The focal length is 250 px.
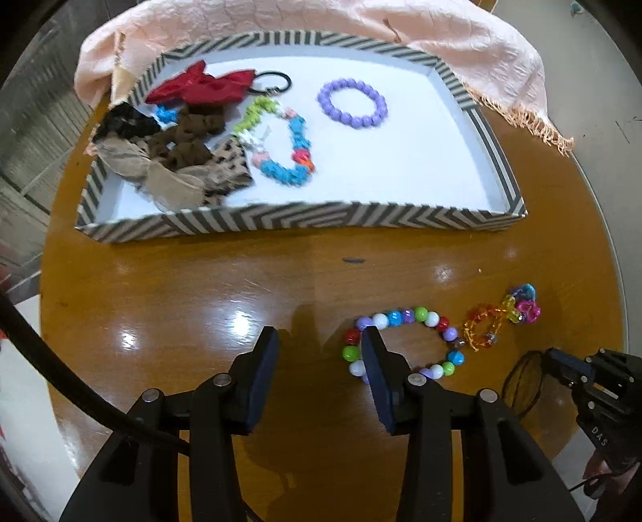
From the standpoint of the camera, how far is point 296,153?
0.16 meters

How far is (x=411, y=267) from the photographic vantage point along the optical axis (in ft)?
0.51

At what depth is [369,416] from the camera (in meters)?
0.13

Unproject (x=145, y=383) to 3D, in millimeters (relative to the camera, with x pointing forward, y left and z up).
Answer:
(117, 114, -74)

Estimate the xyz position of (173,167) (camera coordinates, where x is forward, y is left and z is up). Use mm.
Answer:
(126, 94, 65)

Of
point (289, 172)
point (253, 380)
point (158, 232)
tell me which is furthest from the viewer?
point (289, 172)

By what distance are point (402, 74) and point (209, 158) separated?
0.24 m

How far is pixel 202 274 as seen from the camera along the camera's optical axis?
0.14 metres

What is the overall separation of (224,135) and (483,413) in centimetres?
22.6

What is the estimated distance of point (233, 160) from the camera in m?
0.15

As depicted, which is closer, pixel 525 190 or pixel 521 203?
pixel 521 203

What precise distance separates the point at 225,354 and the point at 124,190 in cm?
15.4

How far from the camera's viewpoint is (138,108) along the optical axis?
14.6 centimetres

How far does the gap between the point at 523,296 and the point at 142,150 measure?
314mm

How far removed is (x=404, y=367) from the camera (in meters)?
0.09

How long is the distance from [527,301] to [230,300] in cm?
22.4

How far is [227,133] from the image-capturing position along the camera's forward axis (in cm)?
16.4

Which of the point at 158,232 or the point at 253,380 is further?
the point at 158,232

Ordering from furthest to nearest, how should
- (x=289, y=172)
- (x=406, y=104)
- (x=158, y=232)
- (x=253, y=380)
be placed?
(x=406, y=104), (x=289, y=172), (x=158, y=232), (x=253, y=380)

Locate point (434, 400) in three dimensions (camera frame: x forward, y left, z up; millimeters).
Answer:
(64, -36, -41)

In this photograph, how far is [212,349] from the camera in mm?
129

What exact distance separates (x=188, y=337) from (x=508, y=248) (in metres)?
0.26

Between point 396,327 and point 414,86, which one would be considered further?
point 414,86
